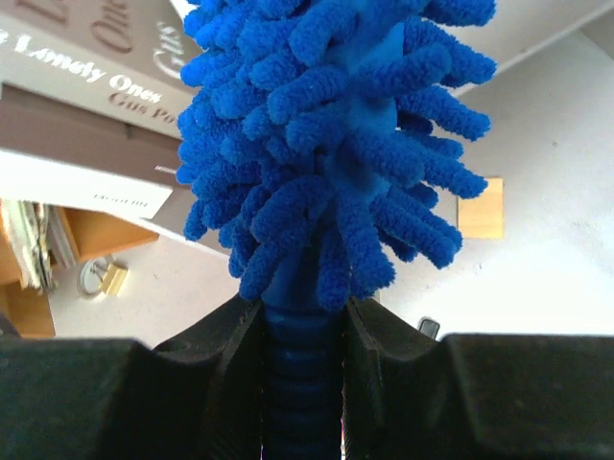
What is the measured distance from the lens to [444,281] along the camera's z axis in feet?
1.519

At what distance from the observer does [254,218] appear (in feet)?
0.300

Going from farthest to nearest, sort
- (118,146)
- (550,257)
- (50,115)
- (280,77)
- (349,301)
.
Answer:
1. (550,257)
2. (118,146)
3. (50,115)
4. (349,301)
5. (280,77)

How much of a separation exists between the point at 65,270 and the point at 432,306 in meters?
0.714

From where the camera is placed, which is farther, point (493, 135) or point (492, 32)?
point (493, 135)

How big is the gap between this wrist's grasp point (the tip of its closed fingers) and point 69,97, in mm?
203

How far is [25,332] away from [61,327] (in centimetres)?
5.8

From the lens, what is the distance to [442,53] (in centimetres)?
8.0

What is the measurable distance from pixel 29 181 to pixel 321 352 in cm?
26.4

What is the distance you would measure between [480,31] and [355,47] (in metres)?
0.410

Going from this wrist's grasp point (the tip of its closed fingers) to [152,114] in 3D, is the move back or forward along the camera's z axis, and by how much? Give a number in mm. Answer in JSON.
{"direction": "forward", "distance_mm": 123}

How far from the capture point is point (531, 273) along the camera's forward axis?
1.399 ft

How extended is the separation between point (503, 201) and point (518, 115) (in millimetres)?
123

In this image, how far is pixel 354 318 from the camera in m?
0.095

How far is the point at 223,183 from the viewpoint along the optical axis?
0.338ft

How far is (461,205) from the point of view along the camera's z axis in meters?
0.476

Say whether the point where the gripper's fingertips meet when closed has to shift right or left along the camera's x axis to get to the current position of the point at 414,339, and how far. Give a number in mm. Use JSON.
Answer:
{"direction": "right", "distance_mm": 25}

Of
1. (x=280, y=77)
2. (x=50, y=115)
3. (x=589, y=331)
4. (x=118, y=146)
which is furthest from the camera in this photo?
(x=589, y=331)

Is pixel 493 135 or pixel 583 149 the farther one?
pixel 493 135

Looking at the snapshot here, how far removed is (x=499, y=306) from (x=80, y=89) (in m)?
0.449

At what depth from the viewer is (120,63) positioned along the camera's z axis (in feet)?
0.769

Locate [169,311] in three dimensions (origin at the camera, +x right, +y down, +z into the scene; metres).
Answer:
(-0.229, 0.137, 0.623)

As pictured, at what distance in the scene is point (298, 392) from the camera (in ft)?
0.348

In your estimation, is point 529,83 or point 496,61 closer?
point 496,61

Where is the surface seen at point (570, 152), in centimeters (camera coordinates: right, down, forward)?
(31.6, -9.2, 44.9)

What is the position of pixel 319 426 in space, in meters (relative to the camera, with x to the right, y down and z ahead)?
(0.004, 0.057, 0.107)

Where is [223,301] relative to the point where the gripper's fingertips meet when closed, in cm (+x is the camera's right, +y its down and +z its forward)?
(-12.9, 9.4, 43.8)
